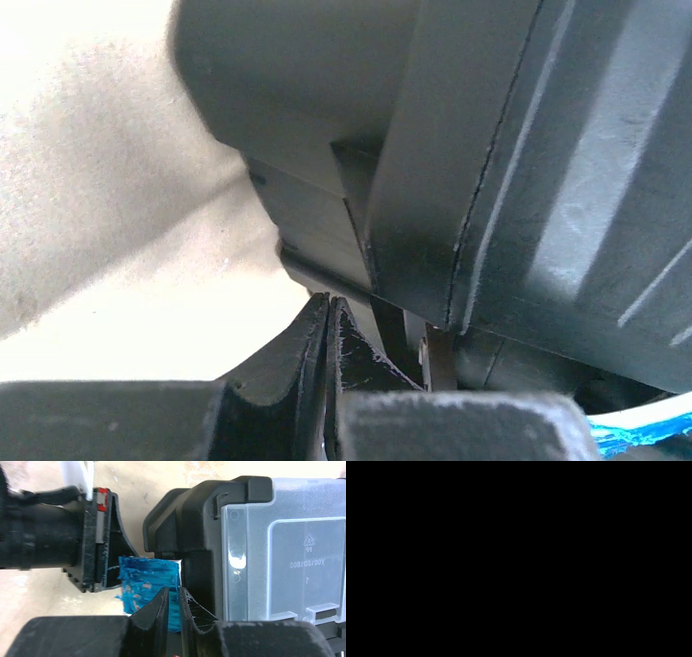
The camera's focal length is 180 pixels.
Find the distance between the blue latch seen at (142, 575) and the camera.
~0.173 m
Which is the more faraway one, the surface at (283, 596) or the surface at (82, 612)?
the surface at (82, 612)
Which object has the greater depth, the surface at (166, 564) or the surface at (193, 541)?
the surface at (166, 564)
What's the camera depth reading for the surface at (180, 524)?
~0.138 m
Report the depth value at the surface at (315, 532).
~0.137 m
Please determine how far apart the blue latch seen at (142, 575) and the surface at (283, 596) are.
~0.122 m
Tell me if the surface at (287, 506) is beyond 0.06 m from the camera. Reply YES or NO.
YES
